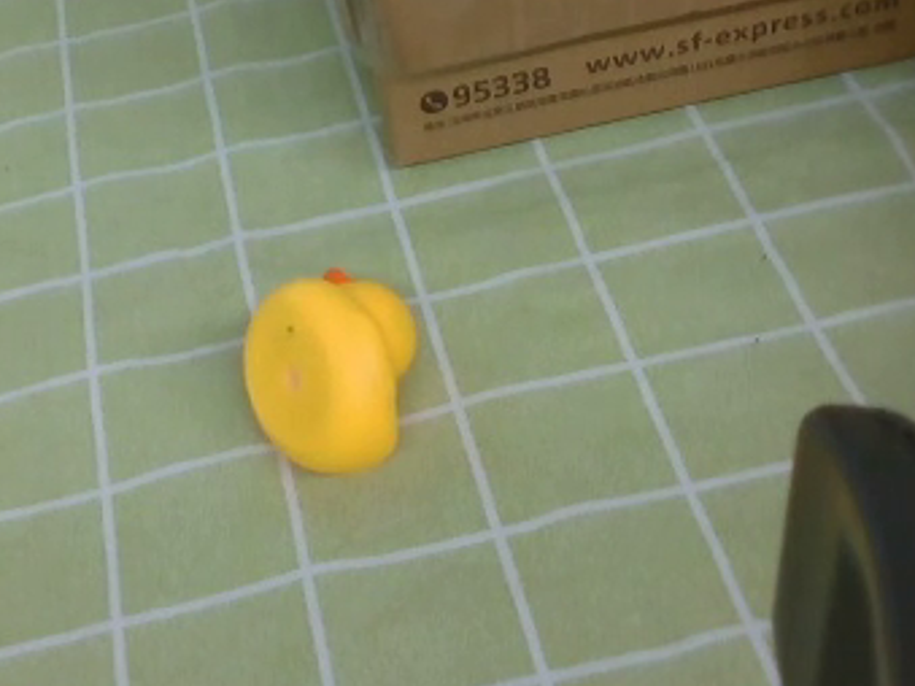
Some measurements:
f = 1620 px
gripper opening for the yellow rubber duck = 4 cm
